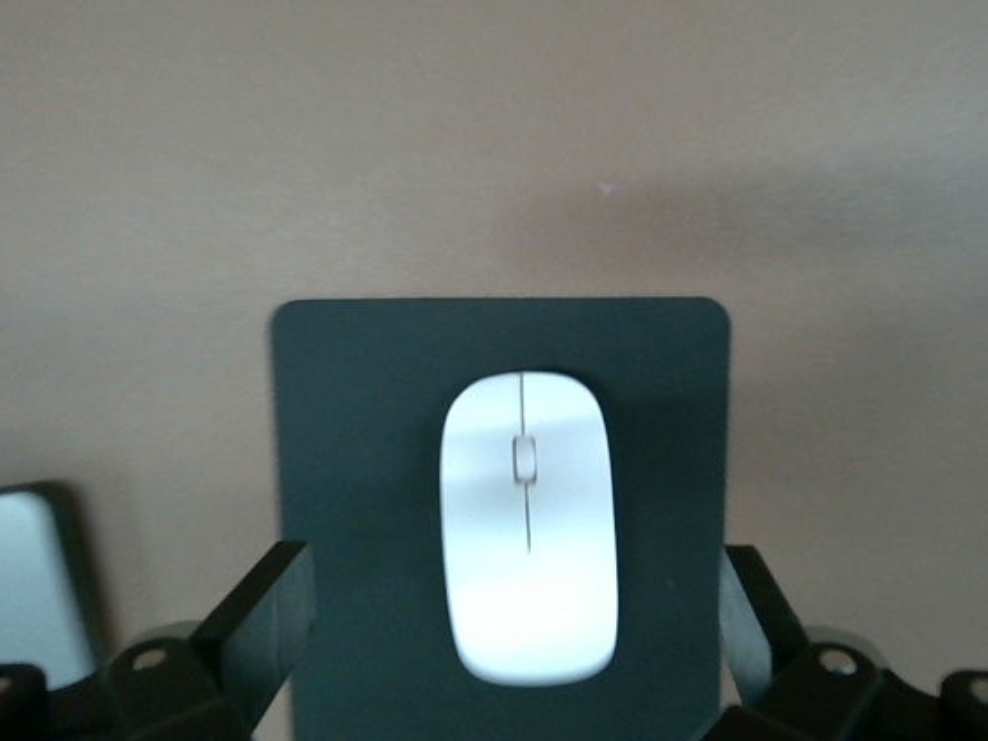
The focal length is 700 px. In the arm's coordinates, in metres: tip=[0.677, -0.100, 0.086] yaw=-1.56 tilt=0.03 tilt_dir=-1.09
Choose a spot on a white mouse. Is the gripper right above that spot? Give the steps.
White mouse: at (524, 465)
Going straight down, the gripper lands at: (522, 494)
Gap right in the image ≈ 0.001 m
Gap up in the image ≈ 0.010 m
Image right, in the arm's axes = (cos(yaw), sin(yaw)) = (cos(-1.56), sin(-1.56)) = (0.011, -1.000)
Image up, in the arm's axes = (-sin(yaw), cos(yaw)) = (1.000, 0.011)
Move = gap right * image right + gap up * image up = 0.001 * (0.011, -1.000) + 0.010 * (1.000, 0.011) = (0.010, -0.001) m
Target = tip + move = (0.677, -0.100) + (0.010, -0.001) = (0.687, -0.101) m
Distance to move = sqrt(0.010^2 + (-0.001)^2) = 0.010 m
Lined up (within 0.02 m)? 0.010 < 0.02, so yes
